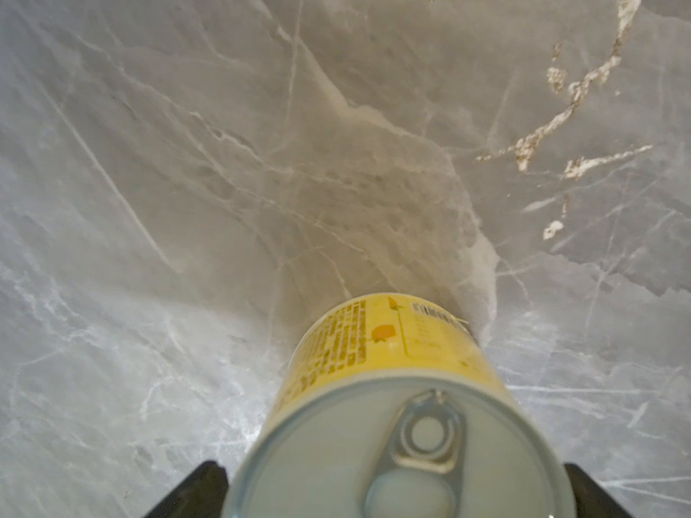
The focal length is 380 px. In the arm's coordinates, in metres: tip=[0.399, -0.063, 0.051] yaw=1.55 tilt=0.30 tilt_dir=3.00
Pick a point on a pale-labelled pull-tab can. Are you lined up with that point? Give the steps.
Pale-labelled pull-tab can: at (415, 479)
Spot straight below the gripper: (382, 484)
Offset right in the image ≈ 0.007 m
Offset up in the image ≈ 0.012 m
Image right, in the arm's axes = (cos(yaw), sin(yaw)) = (cos(1.55), sin(1.55)) = (0.021, 1.000)
Image up, in the arm's axes = (-sin(yaw), cos(yaw)) = (-1.000, 0.021)
Move = offset right × image right + offset up × image up = 0.007 × (0.021, 1.000) + 0.012 × (-1.000, 0.021) = (-0.012, 0.007) m
Goal = tip + move = (0.399, -0.063) + (-0.012, 0.007) = (0.387, -0.056) m
Length of the move = √((-0.012)² + 0.007²) = 0.014 m
Lined up (within 0.02 m)? 0.014 < 0.02, so yes
